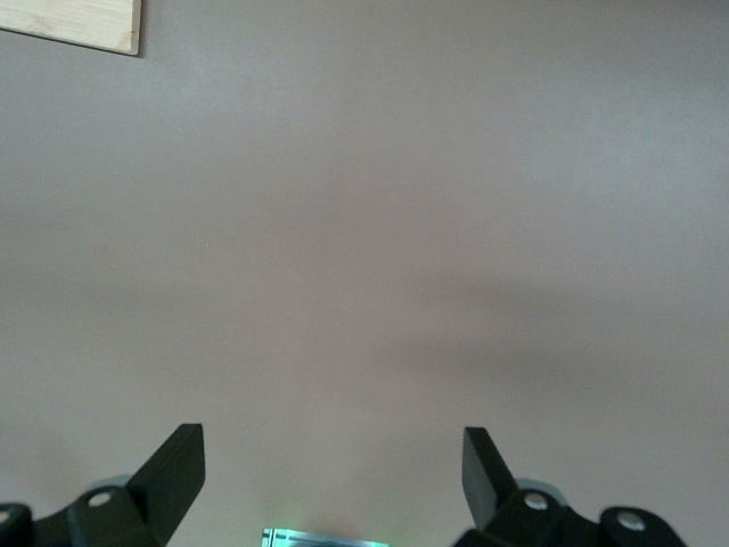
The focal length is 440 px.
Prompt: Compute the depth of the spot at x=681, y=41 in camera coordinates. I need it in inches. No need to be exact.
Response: Seen from the camera, the spot at x=681, y=41 lies at a depth of 19 in.

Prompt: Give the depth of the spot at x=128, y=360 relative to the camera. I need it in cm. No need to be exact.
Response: The z-distance from the camera to the spot at x=128, y=360 is 59 cm.

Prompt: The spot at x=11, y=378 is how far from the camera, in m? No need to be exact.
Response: The spot at x=11, y=378 sits 0.60 m from the camera.

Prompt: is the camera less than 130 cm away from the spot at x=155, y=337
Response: yep

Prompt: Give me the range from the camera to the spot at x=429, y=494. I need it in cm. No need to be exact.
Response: The distance from the camera to the spot at x=429, y=494 is 64 cm.

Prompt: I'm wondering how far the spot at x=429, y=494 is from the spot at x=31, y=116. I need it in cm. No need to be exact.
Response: The estimated distance from the spot at x=429, y=494 to the spot at x=31, y=116 is 71 cm.

